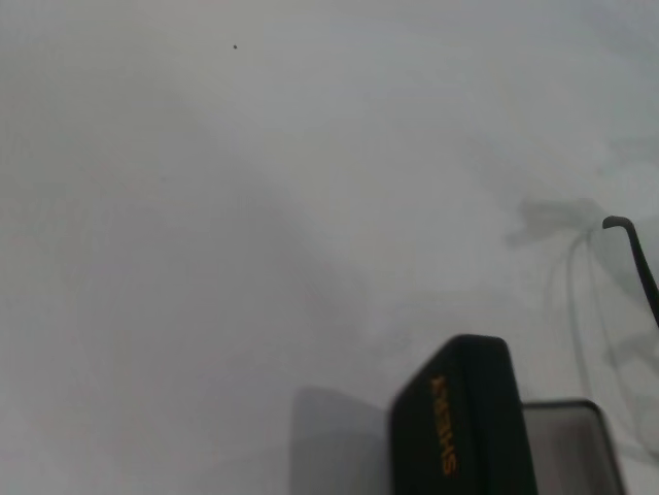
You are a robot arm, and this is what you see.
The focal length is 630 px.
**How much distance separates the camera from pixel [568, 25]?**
Around 49.4 cm.

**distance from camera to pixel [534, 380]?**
Around 28.5 cm.

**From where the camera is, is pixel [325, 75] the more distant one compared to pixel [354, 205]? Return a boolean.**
True

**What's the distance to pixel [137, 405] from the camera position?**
Around 22.0 cm.

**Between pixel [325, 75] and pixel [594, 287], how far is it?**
Around 18.7 cm.

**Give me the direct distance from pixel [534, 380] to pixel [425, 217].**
Around 9.4 cm.

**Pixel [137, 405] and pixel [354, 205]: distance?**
Around 14.2 cm.

